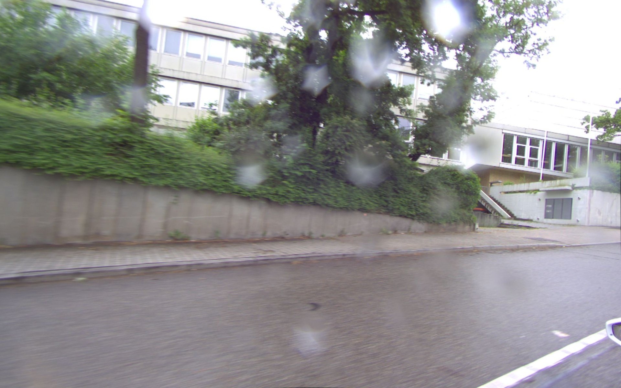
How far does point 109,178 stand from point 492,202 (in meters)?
29.7

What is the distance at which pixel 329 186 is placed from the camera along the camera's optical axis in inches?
399

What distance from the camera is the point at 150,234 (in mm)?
7283

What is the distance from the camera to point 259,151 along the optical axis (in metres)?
8.90

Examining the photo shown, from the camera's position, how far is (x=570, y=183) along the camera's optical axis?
23.2 m

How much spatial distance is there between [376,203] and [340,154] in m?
2.29

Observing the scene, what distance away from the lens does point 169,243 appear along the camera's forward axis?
731 cm

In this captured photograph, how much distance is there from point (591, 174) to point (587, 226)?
6.63m

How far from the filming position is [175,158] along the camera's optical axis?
308 inches

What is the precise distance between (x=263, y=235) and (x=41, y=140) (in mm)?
5125

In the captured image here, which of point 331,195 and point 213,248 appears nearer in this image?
point 213,248

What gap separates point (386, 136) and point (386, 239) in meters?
3.46

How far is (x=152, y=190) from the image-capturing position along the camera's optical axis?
7.29 m

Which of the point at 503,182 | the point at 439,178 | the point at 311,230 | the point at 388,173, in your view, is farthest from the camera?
the point at 503,182

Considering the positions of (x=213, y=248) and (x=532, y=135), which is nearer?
(x=213, y=248)

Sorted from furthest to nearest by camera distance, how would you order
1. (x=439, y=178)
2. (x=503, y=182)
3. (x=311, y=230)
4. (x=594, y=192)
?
1. (x=503, y=182)
2. (x=594, y=192)
3. (x=439, y=178)
4. (x=311, y=230)

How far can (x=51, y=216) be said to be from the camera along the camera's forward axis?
634cm

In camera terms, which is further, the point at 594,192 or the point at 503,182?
the point at 503,182

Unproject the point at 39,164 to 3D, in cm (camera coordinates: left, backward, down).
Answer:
(531, -619, -60)

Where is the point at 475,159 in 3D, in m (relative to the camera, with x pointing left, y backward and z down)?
(-16.21, -31.73, -3.50)

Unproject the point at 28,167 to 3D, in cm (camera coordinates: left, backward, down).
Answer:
(547, -614, -53)

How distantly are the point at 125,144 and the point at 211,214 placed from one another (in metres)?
2.48

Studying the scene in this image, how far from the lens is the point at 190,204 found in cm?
772
